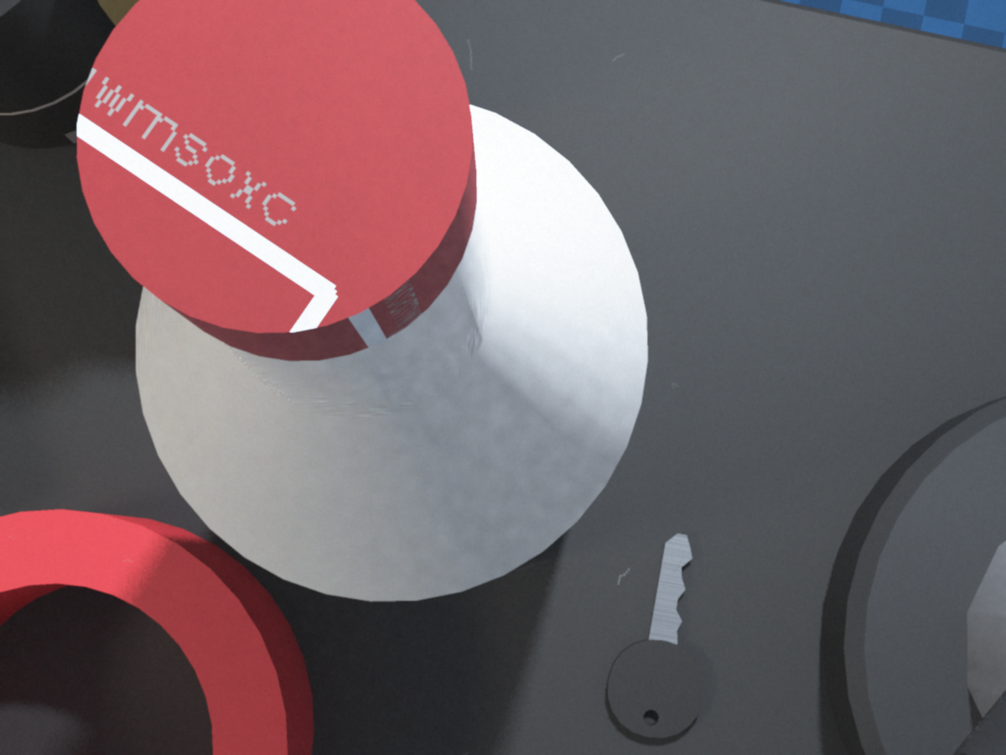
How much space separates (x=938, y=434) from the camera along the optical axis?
1.292 ft

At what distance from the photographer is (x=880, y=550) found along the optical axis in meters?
0.380

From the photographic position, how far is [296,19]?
120mm

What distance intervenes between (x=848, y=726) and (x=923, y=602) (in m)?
0.037

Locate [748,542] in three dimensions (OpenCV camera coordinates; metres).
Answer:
(0.064, 0.043, 0.415)

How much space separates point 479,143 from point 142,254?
98mm

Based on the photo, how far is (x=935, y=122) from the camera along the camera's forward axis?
427mm

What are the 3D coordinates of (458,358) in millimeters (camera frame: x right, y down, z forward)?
(-5, -2, 173)

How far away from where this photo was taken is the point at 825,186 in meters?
0.425

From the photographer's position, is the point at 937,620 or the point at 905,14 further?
the point at 905,14

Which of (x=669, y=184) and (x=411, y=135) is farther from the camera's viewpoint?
(x=669, y=184)

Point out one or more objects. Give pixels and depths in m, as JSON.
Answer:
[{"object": "bottle", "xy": [343, 272], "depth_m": 0.118}]

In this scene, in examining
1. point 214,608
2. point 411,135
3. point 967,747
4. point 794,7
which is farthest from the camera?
point 794,7

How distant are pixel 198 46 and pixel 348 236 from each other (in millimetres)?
19

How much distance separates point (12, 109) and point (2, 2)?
0.056 meters

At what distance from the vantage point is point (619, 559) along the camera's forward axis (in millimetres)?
415

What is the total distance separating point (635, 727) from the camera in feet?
1.332

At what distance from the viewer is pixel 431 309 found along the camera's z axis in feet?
0.463
